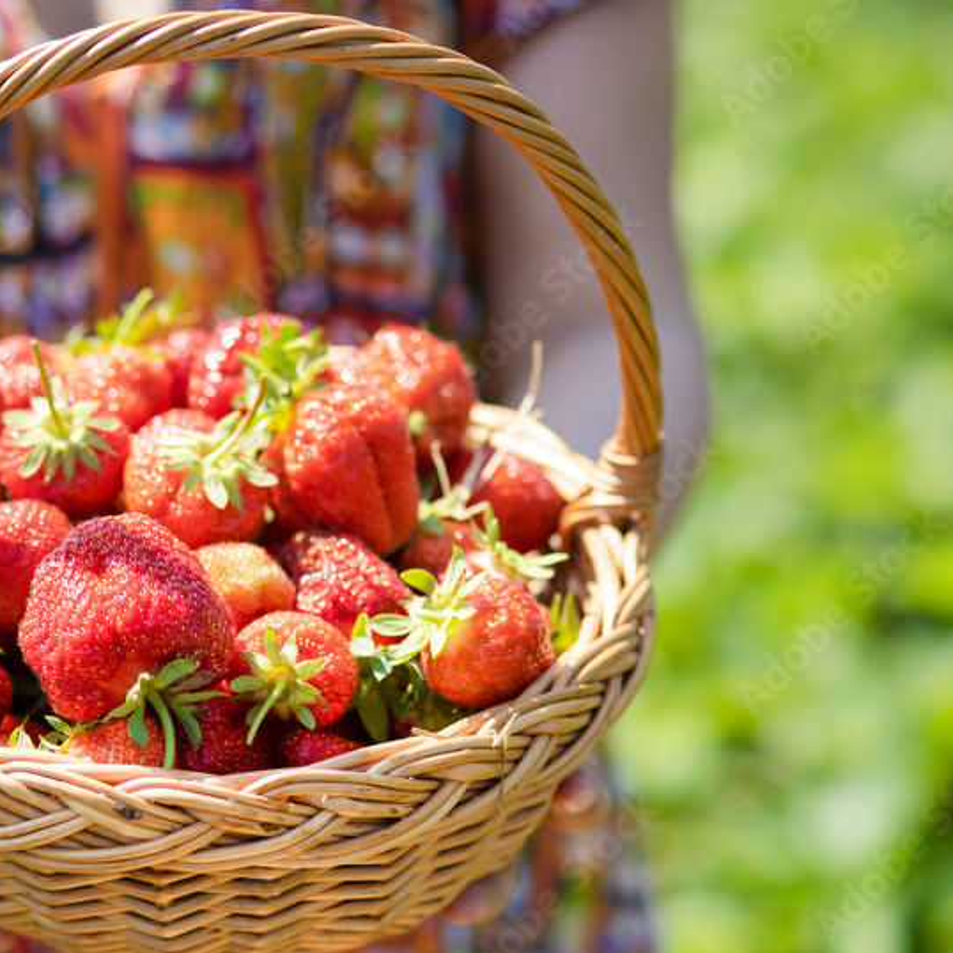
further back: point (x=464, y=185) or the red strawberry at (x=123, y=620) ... Point (x=464, y=185).
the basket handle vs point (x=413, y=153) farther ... Point (x=413, y=153).
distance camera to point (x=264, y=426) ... 0.590 metres.
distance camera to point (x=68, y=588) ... 0.535 metres.
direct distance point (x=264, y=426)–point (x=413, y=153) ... 0.136 metres.
